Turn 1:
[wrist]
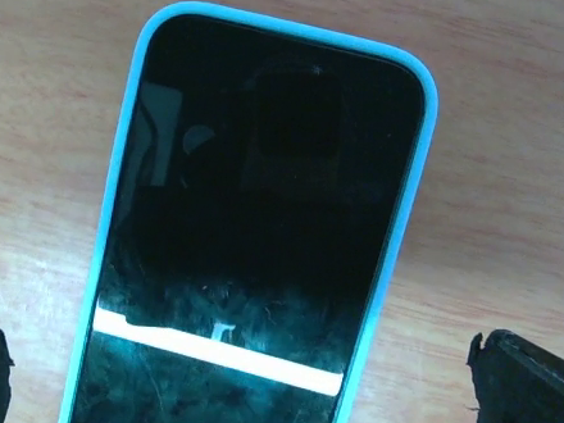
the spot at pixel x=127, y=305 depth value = 13 cm
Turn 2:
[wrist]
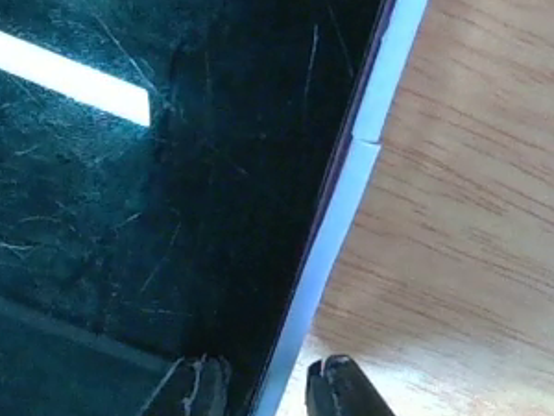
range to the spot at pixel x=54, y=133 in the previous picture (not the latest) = 13 cm
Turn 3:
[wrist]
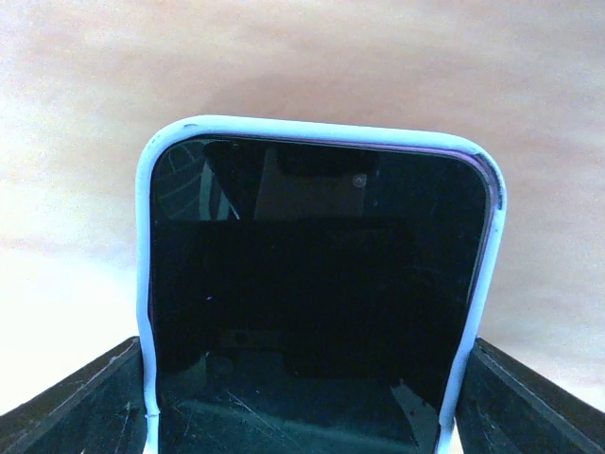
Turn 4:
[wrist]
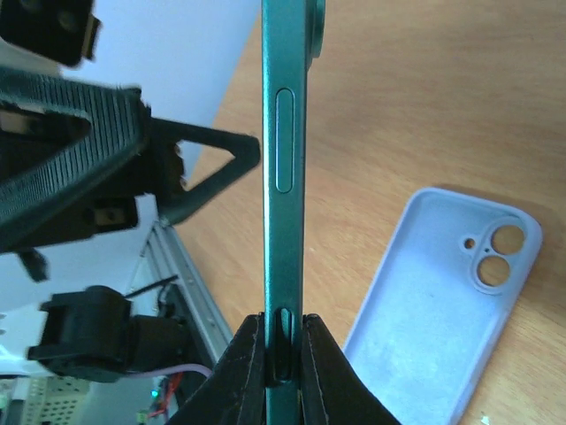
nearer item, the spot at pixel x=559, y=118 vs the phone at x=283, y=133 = The phone at x=283, y=133
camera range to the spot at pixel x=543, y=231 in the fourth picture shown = 17 cm
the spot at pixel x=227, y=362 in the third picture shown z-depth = 8 cm
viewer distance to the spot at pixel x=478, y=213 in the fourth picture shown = 19 cm
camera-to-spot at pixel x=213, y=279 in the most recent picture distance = 43 cm
